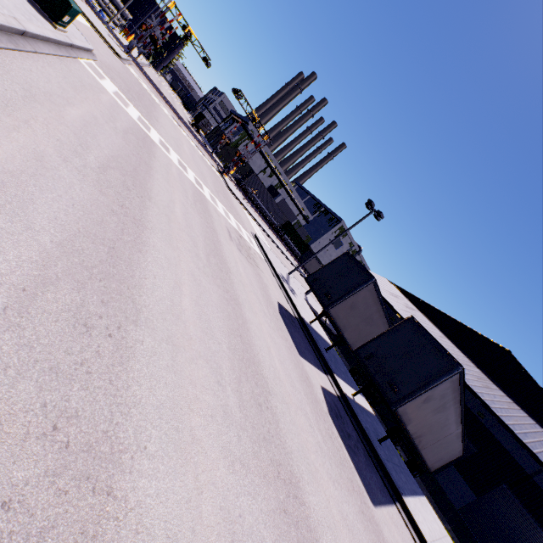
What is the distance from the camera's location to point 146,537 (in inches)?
95.1

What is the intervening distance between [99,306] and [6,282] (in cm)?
103

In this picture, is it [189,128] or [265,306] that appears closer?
[265,306]

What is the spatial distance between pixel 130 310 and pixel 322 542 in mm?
4935

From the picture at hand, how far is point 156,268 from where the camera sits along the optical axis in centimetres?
568

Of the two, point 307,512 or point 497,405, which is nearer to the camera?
point 307,512

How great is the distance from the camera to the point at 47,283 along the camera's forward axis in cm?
323

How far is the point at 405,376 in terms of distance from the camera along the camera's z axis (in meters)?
9.95

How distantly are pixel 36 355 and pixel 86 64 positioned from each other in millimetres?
15190

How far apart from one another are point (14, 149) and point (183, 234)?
14.8 feet

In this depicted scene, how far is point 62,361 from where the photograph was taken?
279 centimetres

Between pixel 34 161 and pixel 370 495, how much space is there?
36.4ft

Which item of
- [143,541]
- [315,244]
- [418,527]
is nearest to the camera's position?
[143,541]

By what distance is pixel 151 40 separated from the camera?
3036 cm

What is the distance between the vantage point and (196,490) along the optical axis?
3135mm

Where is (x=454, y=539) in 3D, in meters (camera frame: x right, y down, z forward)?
(12.15, 17.79, 18.05)

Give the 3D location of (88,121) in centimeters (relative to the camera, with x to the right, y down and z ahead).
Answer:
(-527, -432, 782)

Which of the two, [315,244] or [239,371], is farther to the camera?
[315,244]

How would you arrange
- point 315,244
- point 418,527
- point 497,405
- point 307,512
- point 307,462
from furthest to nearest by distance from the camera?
point 315,244, point 497,405, point 418,527, point 307,462, point 307,512

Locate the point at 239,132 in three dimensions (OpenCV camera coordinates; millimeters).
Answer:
(-7137, -31119, 60906)

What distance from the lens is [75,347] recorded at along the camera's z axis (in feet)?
9.87

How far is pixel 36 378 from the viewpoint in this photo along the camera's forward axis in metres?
2.49

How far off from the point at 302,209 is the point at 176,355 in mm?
75424
